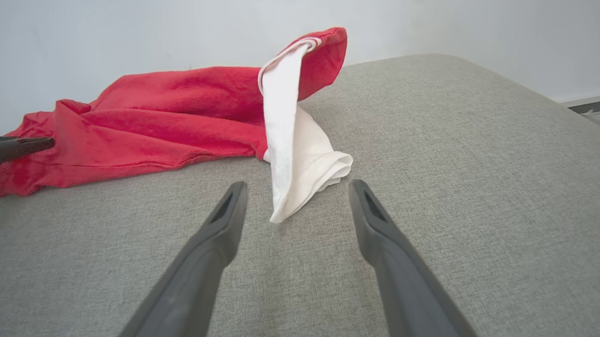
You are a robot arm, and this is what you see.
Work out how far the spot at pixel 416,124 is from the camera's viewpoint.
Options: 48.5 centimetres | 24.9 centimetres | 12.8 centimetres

24.9 centimetres

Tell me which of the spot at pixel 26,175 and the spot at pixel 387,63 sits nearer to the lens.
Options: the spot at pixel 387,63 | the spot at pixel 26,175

the spot at pixel 26,175

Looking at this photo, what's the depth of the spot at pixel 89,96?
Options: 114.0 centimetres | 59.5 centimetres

59.5 centimetres

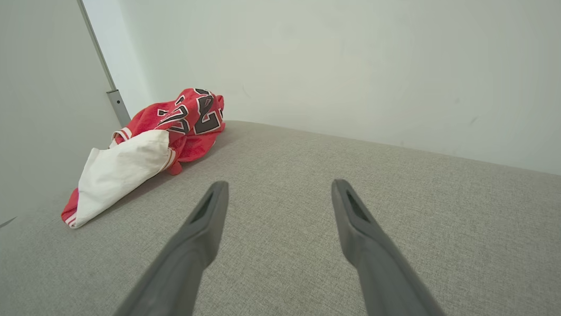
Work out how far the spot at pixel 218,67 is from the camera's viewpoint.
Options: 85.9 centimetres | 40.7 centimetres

85.9 centimetres

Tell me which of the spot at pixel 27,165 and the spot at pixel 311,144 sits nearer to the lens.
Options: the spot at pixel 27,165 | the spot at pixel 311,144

the spot at pixel 311,144

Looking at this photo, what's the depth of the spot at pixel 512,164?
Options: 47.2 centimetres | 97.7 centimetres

47.2 centimetres

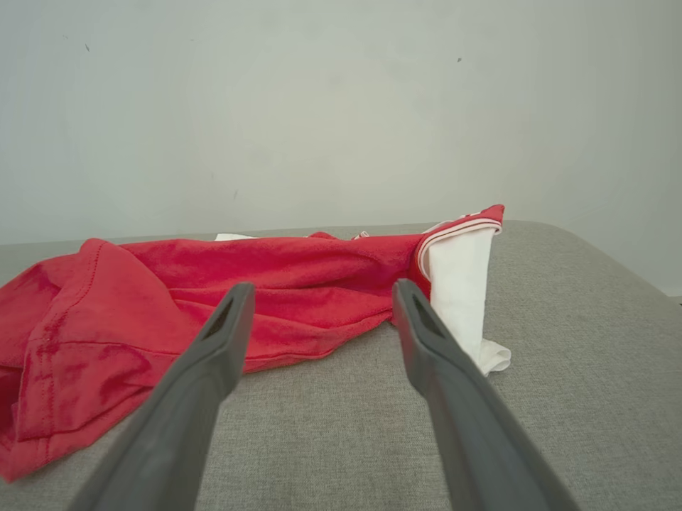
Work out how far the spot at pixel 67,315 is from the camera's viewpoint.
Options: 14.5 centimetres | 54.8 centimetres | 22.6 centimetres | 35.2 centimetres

22.6 centimetres

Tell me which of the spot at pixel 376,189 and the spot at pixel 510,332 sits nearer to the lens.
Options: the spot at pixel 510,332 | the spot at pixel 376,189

the spot at pixel 510,332

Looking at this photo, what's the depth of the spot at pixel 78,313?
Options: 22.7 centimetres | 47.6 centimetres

22.7 centimetres

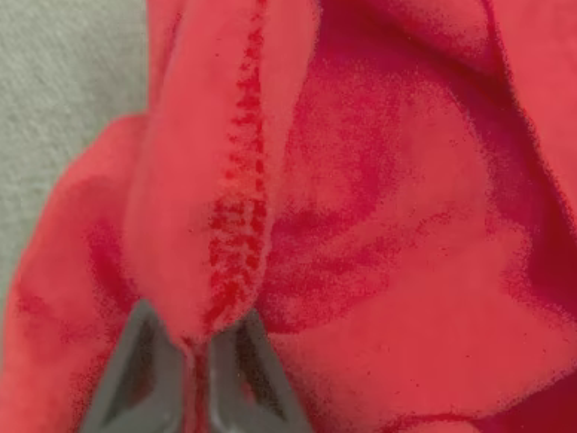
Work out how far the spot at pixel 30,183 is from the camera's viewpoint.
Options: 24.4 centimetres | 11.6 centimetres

11.6 centimetres

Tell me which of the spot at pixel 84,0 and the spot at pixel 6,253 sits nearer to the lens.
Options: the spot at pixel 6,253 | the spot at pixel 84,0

the spot at pixel 6,253

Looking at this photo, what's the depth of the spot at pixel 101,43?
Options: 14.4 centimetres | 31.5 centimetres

14.4 centimetres

